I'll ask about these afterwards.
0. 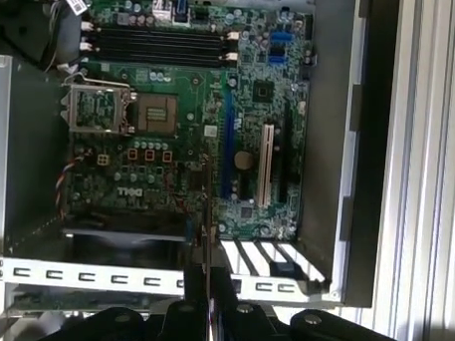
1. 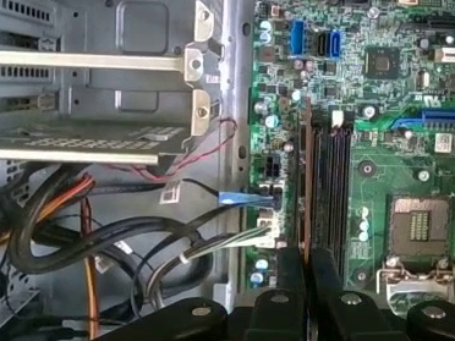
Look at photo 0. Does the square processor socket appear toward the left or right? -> Left.
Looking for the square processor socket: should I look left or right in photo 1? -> Right.
